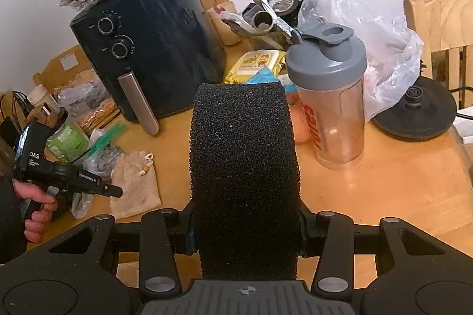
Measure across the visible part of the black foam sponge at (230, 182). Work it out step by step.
Physical span ≈ 3.9 cm
Opposite edges: (191, 184), (299, 180)
Apparent span = √((299 − 191)² + (184 − 180)²) = 108 px
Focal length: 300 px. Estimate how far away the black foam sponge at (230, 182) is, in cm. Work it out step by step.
Depth = focal length × physical span ÷ apparent span = 300 × 3.9 ÷ 108 = 10.8 cm
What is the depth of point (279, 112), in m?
0.107
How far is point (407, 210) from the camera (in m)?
0.305
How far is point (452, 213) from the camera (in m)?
0.277
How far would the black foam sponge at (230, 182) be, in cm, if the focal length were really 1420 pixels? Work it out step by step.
Depth = focal length × physical span ÷ apparent span = 1420 × 3.9 ÷ 108 = 51.3 cm
